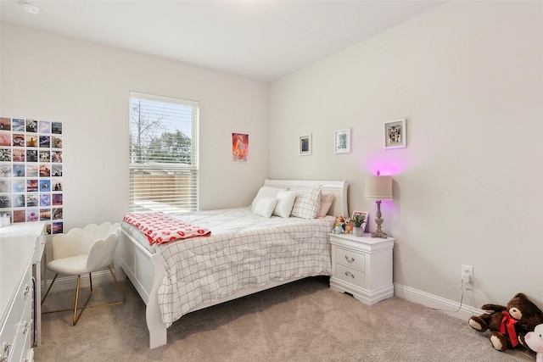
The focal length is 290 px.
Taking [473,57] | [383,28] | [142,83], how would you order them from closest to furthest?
[473,57] < [383,28] < [142,83]

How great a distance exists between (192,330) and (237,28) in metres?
2.75

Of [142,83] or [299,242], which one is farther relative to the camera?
[142,83]

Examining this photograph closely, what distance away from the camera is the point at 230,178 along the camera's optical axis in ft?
13.7

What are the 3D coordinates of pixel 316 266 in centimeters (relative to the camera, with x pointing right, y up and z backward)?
(45, -87, -288)

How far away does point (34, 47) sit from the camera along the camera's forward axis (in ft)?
9.36

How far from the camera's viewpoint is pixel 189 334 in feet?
6.89

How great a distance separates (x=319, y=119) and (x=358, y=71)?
737 mm

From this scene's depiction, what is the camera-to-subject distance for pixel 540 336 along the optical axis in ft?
5.74

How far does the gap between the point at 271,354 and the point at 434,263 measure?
1658mm

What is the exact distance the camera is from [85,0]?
2385 millimetres

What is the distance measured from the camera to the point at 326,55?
11.5 ft

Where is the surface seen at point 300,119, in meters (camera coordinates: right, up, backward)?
(0.40, 0.86, -3.94)

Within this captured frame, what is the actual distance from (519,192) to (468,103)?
79cm

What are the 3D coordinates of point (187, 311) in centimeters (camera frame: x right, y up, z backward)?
(-61, -94, -205)

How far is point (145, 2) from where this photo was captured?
2396 millimetres

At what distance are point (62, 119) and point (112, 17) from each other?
3.86 feet

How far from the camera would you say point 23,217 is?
112 inches

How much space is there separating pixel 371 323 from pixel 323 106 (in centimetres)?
247

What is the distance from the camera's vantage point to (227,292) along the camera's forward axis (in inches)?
90.5

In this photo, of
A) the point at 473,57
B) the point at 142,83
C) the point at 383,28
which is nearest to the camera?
the point at 473,57

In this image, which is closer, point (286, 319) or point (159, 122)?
point (286, 319)

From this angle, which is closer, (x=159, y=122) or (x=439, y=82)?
(x=439, y=82)
